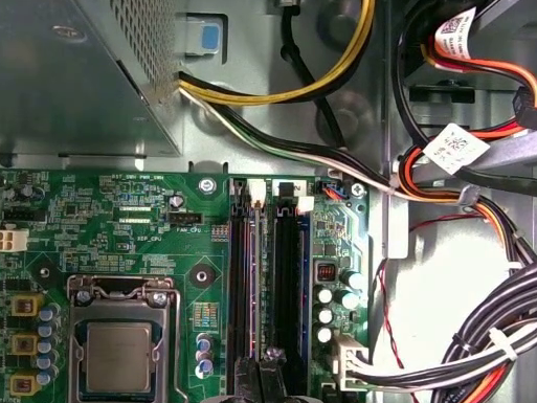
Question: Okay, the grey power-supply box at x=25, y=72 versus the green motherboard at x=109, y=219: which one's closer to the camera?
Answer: The grey power-supply box, it seems.

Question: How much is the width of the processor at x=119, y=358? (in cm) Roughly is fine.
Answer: Maybe 3 centimetres.

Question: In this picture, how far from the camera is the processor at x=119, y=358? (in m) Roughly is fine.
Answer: Depth: 0.19 metres.

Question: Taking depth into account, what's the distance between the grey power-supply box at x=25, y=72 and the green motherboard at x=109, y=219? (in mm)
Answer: It's about 113 millimetres.

